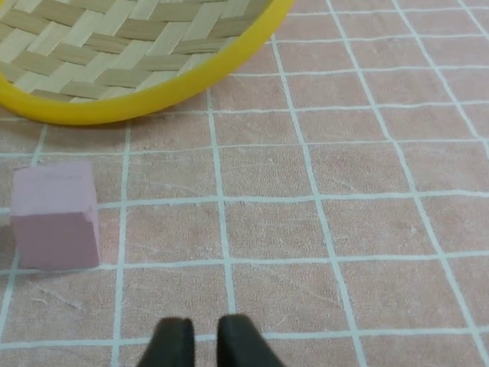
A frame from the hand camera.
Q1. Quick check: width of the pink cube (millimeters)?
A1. Approximately 36 mm

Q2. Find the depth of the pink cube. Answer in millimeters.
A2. Approximately 276 mm

